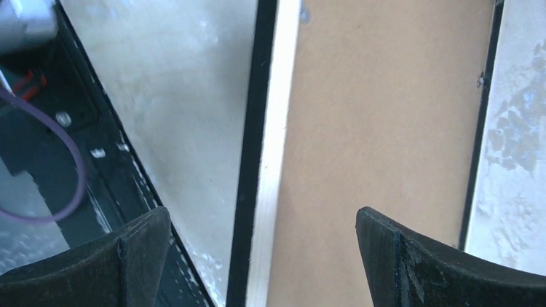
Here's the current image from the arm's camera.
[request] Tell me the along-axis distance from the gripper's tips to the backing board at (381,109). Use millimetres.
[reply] around 122 mm
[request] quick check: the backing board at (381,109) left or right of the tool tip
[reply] right
